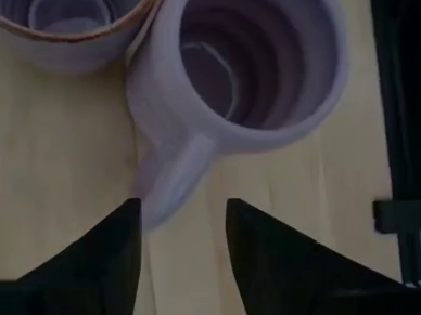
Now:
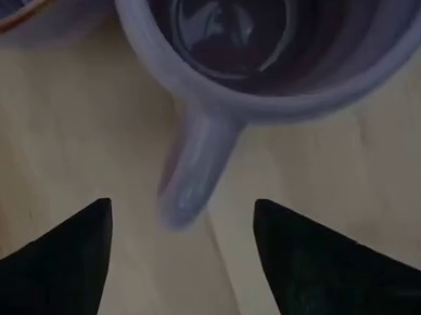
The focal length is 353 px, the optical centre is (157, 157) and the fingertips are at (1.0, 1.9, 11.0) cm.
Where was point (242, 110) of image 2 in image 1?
[229, 138]
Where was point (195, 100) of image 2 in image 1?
[198, 121]
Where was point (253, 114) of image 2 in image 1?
[236, 141]
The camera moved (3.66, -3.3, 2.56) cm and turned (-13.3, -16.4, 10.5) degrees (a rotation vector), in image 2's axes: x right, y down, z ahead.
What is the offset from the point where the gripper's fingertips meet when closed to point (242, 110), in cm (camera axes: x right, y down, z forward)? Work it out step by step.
Same point in image 1: (229, 138)
Lens distortion: small
Without the rotation = (229, 138) rotated by (13.3, 16.4, -10.5) degrees = (337, 21)
Disparity in x = 337 - 242 = 95 px
Pixels from centre = 337 - 157 = 180 px
Depth = (focal length * move right - pixels from centre * move ahead) / disparity = (353 * 3.66 - 180 * 2.56) / 95 = (1291.98 - 460.8) / 95 = 831.18 / 95 = 8.7 cm
Right of the camera = (x - centre x) * depth / focal length = (242 - 157) * 8.7 / 353 = 2.1 cm
Down from the camera = (y - centre y) * depth / focal length = (110 - 157) * 8.7 / 353 = -1.2 cm
From the fingertips = (right, down, depth) - fingertips = (2.1, -1.2, 8.7) - (1.0, 1.9, 11.0) = (1.1, -3.1, -2.3) cm
Would closing now pinch that exact spot? no
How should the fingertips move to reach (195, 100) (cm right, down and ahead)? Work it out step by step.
Same point in image 1: (198, 121)
Lens distortion: small
Without the rotation = (198, 121) rotated by (13.3, 16.4, -10.5) degrees = (296, 10)
Disparity in x = 296 - 195 = 101 px
Pixels from centre = 296 - 157 = 139 px
Depth = (focal length * move right - pixels from centre * move ahead) / disparity = (353 * 3.66 - 139 * 2.56) / 101 = (1291.98 - 355.84) / 101 = 936.14 / 101 = 9.3 cm
Right of the camera = (x - centre x) * depth / focal length = (195 - 157) * 9.3 / 353 = 1.0 cm
Down from the camera = (y - centre y) * depth / focal length = (100 - 157) * 9.3 / 353 = -1.5 cm
From the fingertips = (right, down, depth) - fingertips = (1.0, -1.5, 9.3) - (1.0, 1.9, 11.0) = (0.0, -3.4, -1.7) cm
Would closing now pinch that exact spot? no
